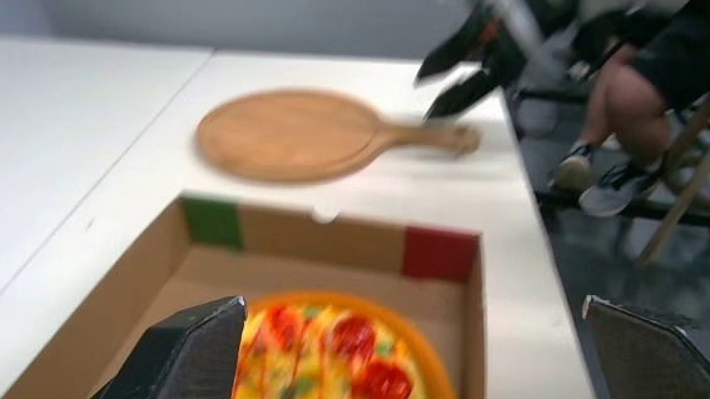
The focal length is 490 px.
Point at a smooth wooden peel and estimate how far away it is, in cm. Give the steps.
Location: (281, 134)
Edge pixels: (197, 136), (478, 136)
Size in the image = 478 − 197 = 281 px
Physical size ≈ 28.2 cm
Distance = focal length × physical size ÷ size in the image = 490 × 28.2 ÷ 281 = 49.2 cm
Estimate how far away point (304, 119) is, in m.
0.520
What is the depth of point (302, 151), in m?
0.469
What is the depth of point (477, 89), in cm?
46.3
